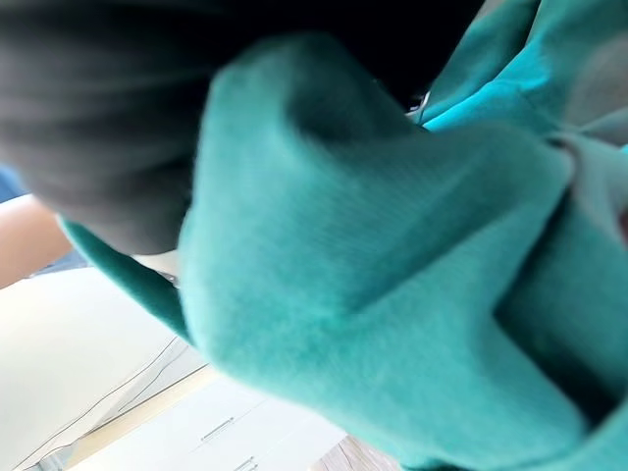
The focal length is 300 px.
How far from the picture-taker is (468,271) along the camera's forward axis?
5.1 centimetres

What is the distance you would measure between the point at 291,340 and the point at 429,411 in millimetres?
28

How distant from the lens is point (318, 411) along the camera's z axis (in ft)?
0.203

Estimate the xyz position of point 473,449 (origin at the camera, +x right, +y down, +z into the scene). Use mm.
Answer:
(31, 37, 54)

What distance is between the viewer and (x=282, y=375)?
0.201 ft

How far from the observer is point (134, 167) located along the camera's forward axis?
61 millimetres

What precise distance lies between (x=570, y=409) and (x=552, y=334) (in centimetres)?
1.3

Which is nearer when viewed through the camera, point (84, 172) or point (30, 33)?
point (30, 33)

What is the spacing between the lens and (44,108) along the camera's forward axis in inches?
1.96

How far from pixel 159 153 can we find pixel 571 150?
0.081m

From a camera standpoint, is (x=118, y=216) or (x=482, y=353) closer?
(x=482, y=353)

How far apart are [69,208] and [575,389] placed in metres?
0.111

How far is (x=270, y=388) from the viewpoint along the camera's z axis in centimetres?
6.4

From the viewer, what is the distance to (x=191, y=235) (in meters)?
0.064

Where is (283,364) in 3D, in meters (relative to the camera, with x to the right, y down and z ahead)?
(-0.005, 0.024, 0.061)

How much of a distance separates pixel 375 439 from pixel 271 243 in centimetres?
4.7

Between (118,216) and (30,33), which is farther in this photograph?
(118,216)

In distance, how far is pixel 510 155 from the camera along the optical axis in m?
0.053

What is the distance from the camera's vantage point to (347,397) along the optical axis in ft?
0.190

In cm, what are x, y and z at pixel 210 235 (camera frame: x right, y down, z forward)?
(-1.9, -0.2, 6.0)

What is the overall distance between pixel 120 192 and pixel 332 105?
49 millimetres
